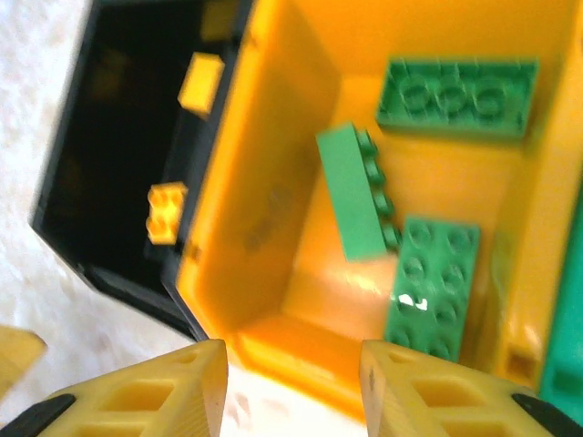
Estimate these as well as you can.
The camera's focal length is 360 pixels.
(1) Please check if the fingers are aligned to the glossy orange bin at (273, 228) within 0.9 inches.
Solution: Yep
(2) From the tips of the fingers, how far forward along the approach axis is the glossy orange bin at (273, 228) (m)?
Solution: Around 0.090 metres
